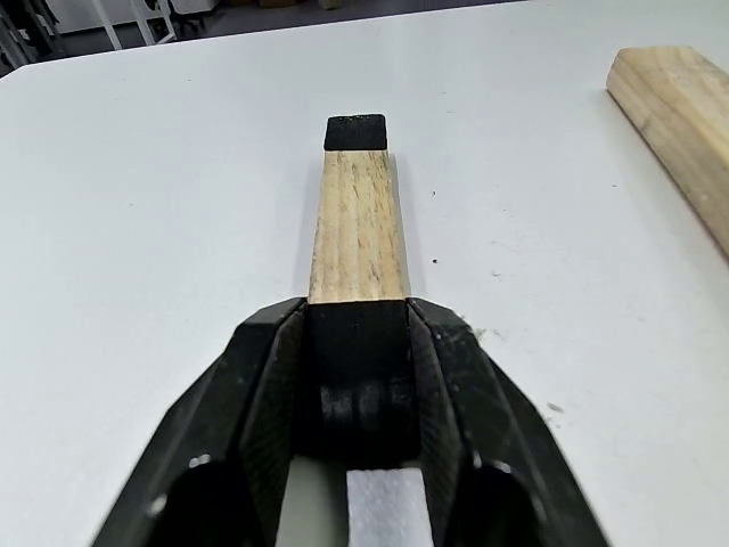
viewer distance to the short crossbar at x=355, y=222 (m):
0.114
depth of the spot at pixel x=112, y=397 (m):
0.105
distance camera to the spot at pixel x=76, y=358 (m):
0.115
